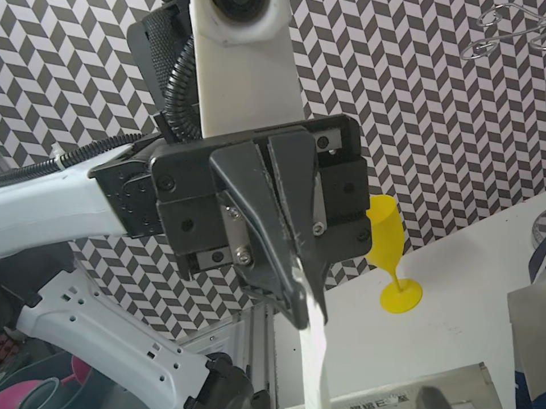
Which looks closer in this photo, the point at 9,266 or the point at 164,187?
the point at 164,187

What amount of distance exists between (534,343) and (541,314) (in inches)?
0.73

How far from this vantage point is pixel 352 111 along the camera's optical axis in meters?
0.641

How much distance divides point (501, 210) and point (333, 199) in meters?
0.696

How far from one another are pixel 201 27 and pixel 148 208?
0.527 feet

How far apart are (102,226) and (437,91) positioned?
56.6 centimetres

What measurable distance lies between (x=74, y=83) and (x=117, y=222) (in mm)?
386

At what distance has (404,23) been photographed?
1.924ft

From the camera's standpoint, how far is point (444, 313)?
56.9 centimetres

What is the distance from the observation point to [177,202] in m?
0.180

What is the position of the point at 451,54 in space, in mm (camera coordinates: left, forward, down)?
(-301, 610, -235)

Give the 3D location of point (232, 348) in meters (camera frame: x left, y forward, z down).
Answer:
(0.067, 0.693, 0.236)

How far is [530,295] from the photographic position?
23.1 cm

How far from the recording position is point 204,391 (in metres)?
0.447

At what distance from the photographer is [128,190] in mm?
283

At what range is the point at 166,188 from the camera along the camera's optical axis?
0.180m

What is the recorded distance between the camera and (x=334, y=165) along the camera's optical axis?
0.189m

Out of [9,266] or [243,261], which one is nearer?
[243,261]

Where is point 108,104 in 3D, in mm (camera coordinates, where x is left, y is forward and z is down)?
(252, 603, -146)

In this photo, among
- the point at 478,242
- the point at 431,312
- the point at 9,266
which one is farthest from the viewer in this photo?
the point at 478,242

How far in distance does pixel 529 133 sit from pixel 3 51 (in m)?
0.874

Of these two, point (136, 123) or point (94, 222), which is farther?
point (136, 123)

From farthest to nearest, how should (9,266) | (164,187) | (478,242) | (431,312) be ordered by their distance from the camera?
1. (478,242)
2. (431,312)
3. (9,266)
4. (164,187)
